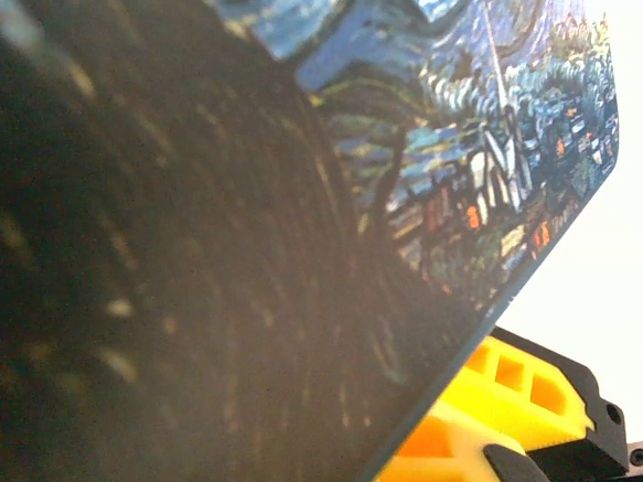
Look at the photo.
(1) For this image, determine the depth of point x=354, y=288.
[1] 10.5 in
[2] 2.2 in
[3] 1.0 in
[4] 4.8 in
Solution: 2
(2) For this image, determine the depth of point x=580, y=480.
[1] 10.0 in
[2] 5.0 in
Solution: 2
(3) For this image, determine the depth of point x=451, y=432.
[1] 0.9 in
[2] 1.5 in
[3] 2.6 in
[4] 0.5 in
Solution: 3
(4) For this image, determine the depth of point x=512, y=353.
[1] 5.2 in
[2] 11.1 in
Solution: 1
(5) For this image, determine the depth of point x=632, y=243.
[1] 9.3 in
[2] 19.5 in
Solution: 2
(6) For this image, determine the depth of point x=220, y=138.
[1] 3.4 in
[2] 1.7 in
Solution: 2
